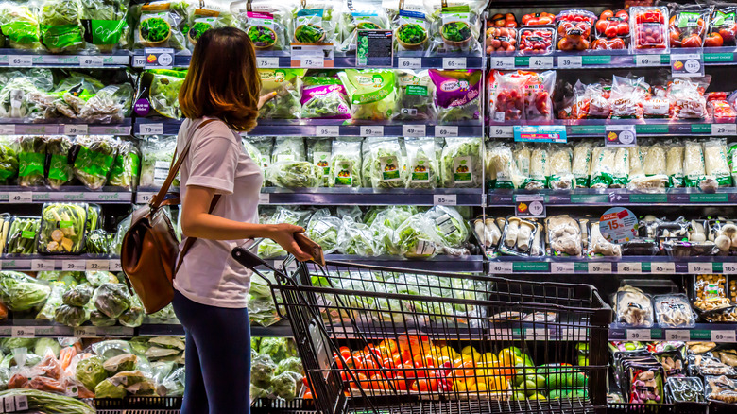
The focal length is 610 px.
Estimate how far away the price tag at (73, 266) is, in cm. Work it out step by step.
Opposite edges: (61, 265), (85, 265)
Actual size ≈ 11.8 cm
Size in the image = 85 − 61 = 24 px
Depth = focal length × actual size ÷ size in the image = 610 × 11.8 ÷ 24 = 299.9 cm
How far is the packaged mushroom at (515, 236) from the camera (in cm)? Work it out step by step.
Opposite edges: (522, 219), (512, 255)
Actual size ≈ 19.9 cm
Size in the image = √((522 − 512)² + (255 − 219)²) = 37 px
Depth = focal length × actual size ÷ size in the image = 610 × 19.9 ÷ 37 = 328.1 cm
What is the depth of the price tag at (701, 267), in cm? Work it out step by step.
Opposite edges: (687, 268), (712, 268)
Actual size ≈ 12.5 cm
Size in the image = 712 − 687 = 25 px
Depth = focal length × actual size ÷ size in the image = 610 × 12.5 ÷ 25 = 305.0 cm
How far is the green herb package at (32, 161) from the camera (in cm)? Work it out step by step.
Opposite edges: (33, 136), (30, 186)
Actual size ≈ 25.7 cm
Size in the image = √((33 − 30)² + (186 − 136)²) = 50 px
Depth = focal length × actual size ÷ size in the image = 610 × 25.7 ÷ 50 = 313.5 cm
